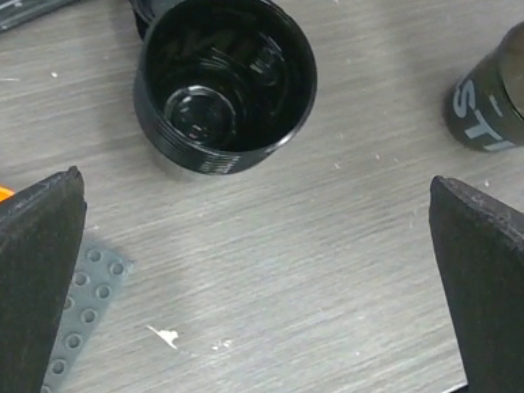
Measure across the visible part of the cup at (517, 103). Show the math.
Real size ≈ 7.7 cm
Edge pixels: (509, 31), (523, 144)
Size in the image = √((523 − 509)² + (144 − 31)²) = 114 px
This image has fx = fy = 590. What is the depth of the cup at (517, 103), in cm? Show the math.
Depth = focal length × real size ÷ size in the image = 590 × 7.7 ÷ 114 = 39.9 cm
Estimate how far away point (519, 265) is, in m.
0.098
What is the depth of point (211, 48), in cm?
34.5
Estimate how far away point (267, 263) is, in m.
0.403
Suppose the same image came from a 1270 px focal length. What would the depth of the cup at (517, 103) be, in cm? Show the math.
Depth = focal length × real size ÷ size in the image = 1270 × 7.7 ÷ 114 = 85.8 cm
